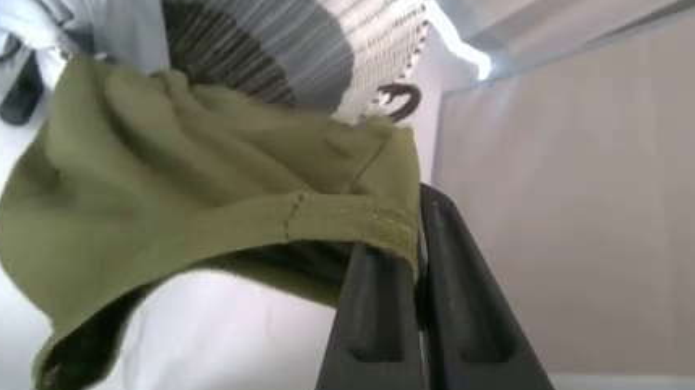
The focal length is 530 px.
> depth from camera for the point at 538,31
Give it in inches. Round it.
approximately 58 inches
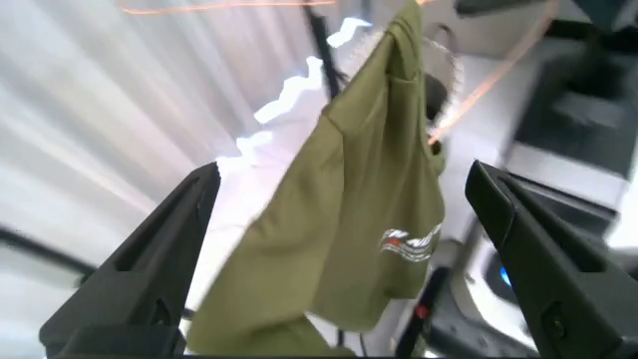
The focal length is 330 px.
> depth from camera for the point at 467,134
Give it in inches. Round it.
approximately 54 inches
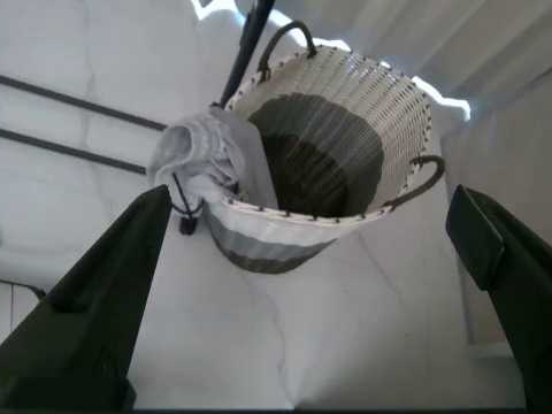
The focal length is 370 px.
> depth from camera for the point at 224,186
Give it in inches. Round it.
approximately 21 inches
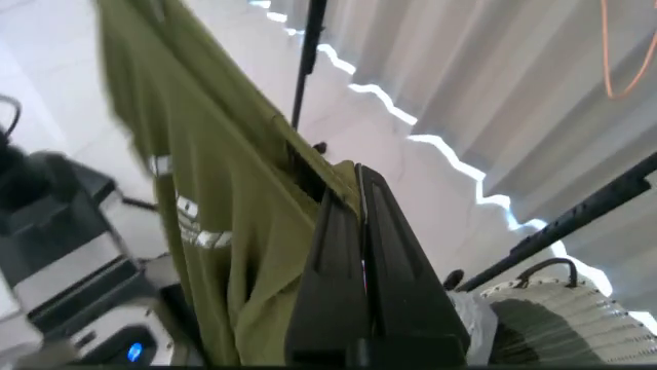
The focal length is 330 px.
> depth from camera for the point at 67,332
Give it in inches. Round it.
approximately 19 inches
